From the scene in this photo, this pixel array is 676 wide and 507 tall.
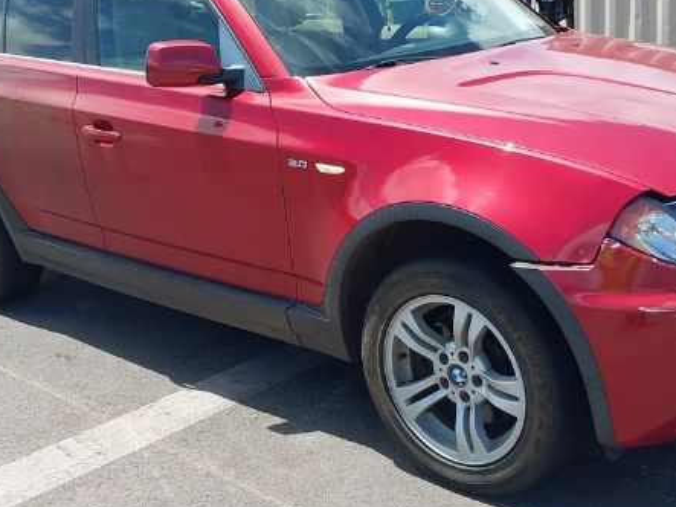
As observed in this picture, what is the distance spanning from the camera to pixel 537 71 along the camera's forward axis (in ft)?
12.6

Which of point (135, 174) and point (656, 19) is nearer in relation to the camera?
point (135, 174)

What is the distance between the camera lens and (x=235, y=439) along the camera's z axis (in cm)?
403

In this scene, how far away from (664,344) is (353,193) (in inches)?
43.1

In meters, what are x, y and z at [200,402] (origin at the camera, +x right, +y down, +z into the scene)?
(-0.53, 0.58, 4.35)

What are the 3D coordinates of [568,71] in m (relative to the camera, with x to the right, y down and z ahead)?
(0.81, -0.64, 3.86)

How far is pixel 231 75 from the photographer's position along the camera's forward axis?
391cm

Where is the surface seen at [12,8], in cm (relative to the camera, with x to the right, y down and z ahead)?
(-150, -113, 510)

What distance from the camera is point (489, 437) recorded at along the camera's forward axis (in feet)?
11.5

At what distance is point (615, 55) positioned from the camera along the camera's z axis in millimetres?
4162

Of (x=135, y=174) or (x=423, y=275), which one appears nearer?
(x=423, y=275)

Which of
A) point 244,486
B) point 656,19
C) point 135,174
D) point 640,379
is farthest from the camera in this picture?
point 656,19

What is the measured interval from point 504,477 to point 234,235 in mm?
1315

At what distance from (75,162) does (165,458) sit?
1404mm

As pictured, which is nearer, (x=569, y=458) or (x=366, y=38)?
(x=569, y=458)

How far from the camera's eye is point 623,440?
122 inches

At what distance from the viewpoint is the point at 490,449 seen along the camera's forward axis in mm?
3434

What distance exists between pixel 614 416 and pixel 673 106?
3.30 feet

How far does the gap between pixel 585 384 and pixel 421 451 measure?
28.2 inches

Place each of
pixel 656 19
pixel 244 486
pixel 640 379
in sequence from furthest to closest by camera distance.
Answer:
1. pixel 656 19
2. pixel 244 486
3. pixel 640 379

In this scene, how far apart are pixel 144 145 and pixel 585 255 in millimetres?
1938

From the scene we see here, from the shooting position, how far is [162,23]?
4.30 m

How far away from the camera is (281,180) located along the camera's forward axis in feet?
12.3
